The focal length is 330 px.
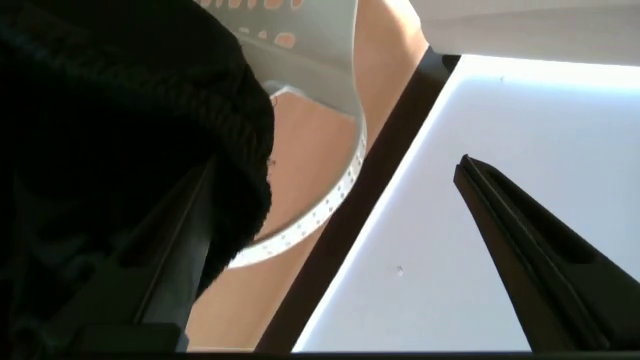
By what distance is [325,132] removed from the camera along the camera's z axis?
2.261ft

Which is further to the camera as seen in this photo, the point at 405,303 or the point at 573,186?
the point at 405,303

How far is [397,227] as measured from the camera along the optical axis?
0.659 m

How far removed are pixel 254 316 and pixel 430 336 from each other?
374 millimetres

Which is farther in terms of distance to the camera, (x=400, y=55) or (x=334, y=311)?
(x=400, y=55)

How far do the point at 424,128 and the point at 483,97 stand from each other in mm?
131

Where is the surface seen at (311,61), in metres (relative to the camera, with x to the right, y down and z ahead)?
(-0.006, -0.099, 0.272)

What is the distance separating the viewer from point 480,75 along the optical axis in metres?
0.699

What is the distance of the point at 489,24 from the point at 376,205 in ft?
1.365

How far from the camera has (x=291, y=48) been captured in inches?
11.34

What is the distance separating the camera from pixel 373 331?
0.596 m

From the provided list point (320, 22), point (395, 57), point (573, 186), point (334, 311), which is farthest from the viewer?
point (395, 57)

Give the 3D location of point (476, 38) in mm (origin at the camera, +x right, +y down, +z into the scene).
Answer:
(325, -293, 671)

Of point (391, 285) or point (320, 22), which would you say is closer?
point (320, 22)

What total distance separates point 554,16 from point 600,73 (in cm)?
12.8

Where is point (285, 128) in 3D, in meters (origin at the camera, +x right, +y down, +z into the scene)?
(-0.064, -0.099, 0.625)

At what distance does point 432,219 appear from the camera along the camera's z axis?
0.619 m

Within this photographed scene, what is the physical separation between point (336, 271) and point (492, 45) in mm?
569

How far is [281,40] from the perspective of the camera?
296 millimetres

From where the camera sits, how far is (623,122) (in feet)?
1.625

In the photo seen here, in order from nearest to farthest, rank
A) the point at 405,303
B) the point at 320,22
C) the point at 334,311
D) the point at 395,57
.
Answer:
the point at 320,22 → the point at 405,303 → the point at 334,311 → the point at 395,57

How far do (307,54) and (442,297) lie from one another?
1.510 feet

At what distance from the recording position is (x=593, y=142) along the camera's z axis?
1.666ft
